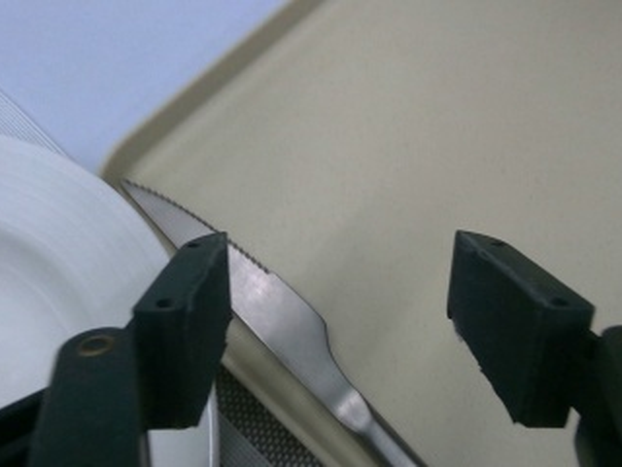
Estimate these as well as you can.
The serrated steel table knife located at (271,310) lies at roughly 150 millimetres from the camera.
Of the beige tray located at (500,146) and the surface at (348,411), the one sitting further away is the beige tray located at (500,146).
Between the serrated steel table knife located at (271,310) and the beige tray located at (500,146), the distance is 116 millimetres.
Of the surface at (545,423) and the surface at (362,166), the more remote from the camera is the surface at (362,166).
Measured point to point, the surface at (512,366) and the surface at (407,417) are 74 millimetres apart.
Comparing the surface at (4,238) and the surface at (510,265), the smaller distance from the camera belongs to the surface at (510,265).
